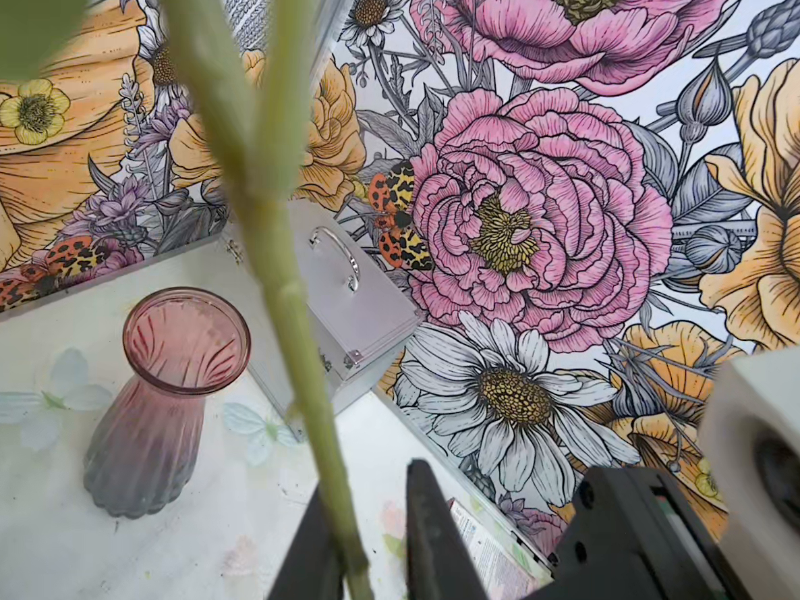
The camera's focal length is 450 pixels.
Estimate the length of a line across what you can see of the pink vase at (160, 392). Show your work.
Actual size ~ 22.4 cm
Edges: (103, 508), (211, 293)
Size in pixels = sqrt((211 - 103)**2 + (508 - 293)**2) = 241 px
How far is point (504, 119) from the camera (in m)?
0.579
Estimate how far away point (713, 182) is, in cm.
48.8
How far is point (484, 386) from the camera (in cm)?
69.1
